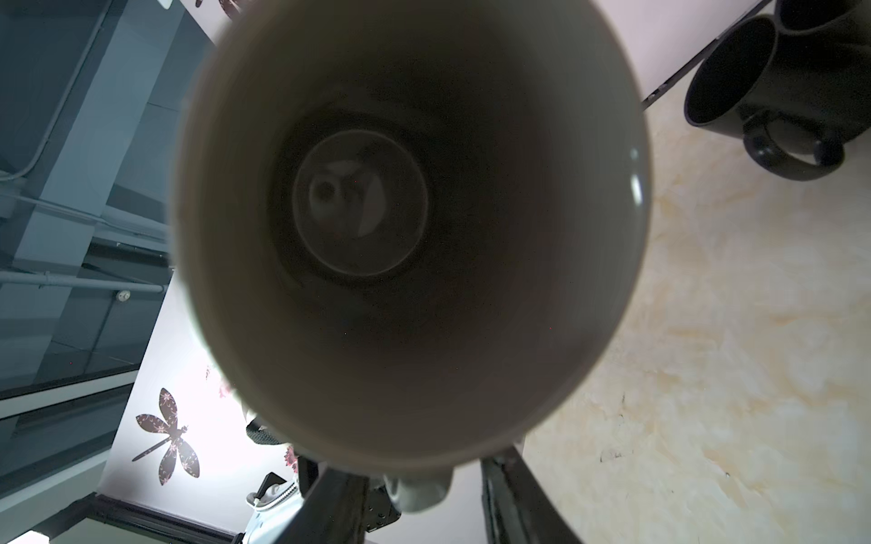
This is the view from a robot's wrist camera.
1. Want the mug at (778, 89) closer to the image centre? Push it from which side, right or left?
right
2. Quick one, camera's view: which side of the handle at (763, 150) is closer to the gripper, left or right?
left
